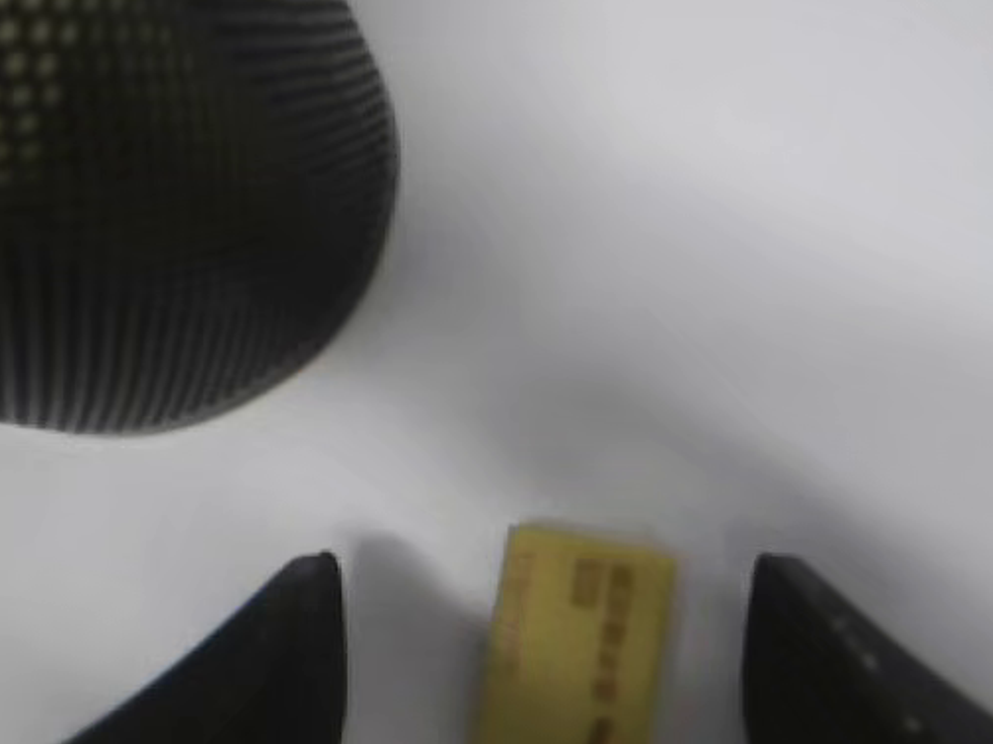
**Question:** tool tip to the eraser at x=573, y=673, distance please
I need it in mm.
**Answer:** 7 mm

